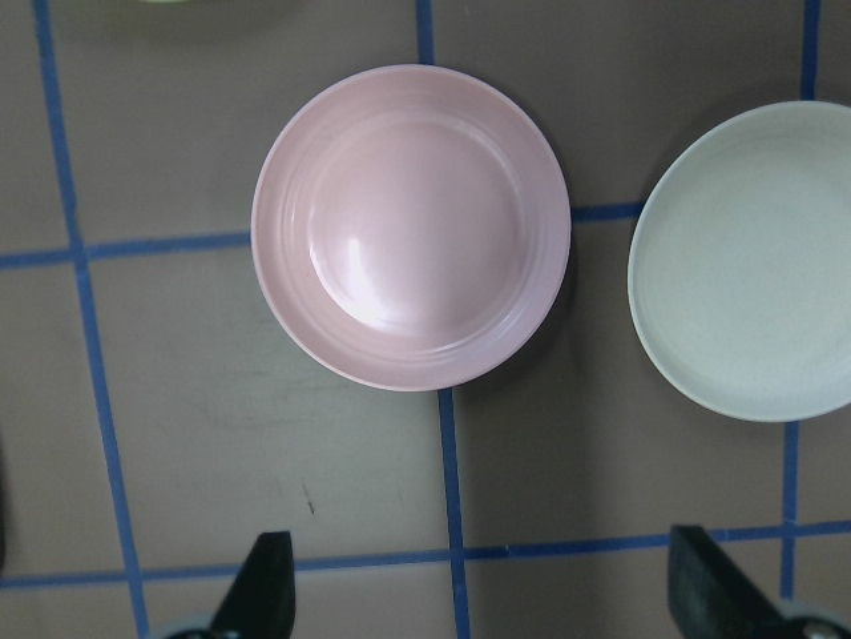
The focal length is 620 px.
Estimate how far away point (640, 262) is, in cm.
39.1
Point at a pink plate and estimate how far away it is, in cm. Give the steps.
Pixel: (414, 226)
Endpoints: (371, 387), (451, 69)
Size in pixels = √((451 − 371)² + (387 − 69)²) = 328 px
True size ≈ 21.0 cm
Distance from the camera = focal length × true size / size in pixels = 620 × 21.0 / 328 = 39.7 cm
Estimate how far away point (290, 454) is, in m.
0.437
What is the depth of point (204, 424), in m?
0.434
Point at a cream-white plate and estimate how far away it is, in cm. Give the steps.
Pixel: (750, 266)
Endpoints: (739, 115), (739, 418)
Size in pixels = 418 − 115 = 303 px
True size ≈ 18.9 cm
Distance from the camera = focal length × true size / size in pixels = 620 × 18.9 / 303 = 38.7 cm
